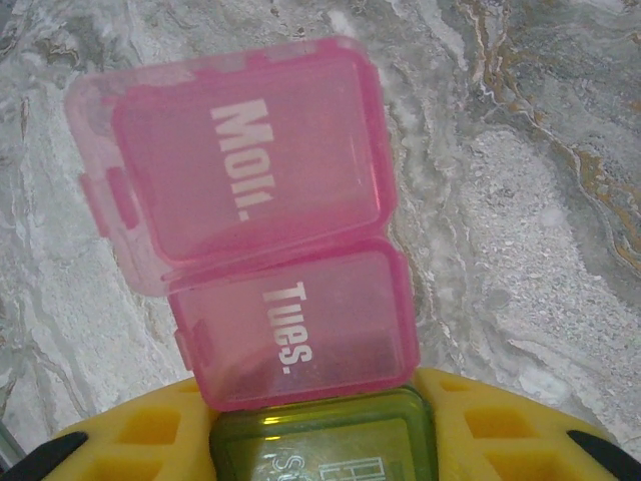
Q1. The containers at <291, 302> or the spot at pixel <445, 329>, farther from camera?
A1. the spot at pixel <445, 329>

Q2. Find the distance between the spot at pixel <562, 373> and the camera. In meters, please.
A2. about 0.208 meters

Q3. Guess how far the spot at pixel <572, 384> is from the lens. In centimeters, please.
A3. about 20.5 centimeters

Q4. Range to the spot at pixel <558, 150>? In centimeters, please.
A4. about 22.4 centimeters

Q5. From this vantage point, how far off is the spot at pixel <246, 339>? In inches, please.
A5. about 2.6 inches

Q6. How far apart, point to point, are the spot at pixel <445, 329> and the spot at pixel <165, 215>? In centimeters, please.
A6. about 20.7 centimeters

